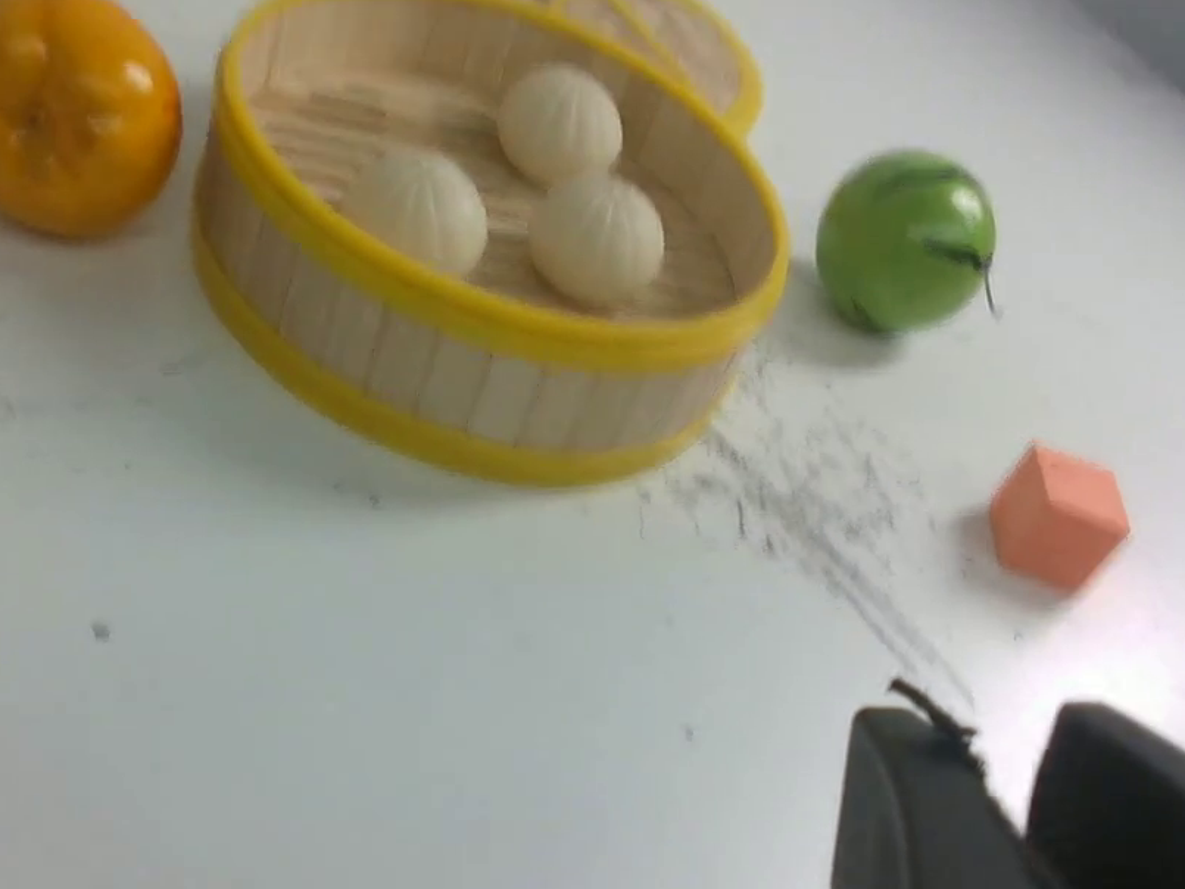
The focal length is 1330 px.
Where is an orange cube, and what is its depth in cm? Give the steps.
Pixel: (1059, 515)
Edges: (1036, 578), (1083, 459)
Size in the image = sqrt((1083 - 1036)^2 + (578 - 459)^2) = 128 px
Actual size: about 5.1 cm
Depth = focal length * actual size / size in the image = 1330 * 5.1 / 128 = 53.0 cm
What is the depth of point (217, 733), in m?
0.361
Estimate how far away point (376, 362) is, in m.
0.441
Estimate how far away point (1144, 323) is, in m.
0.710
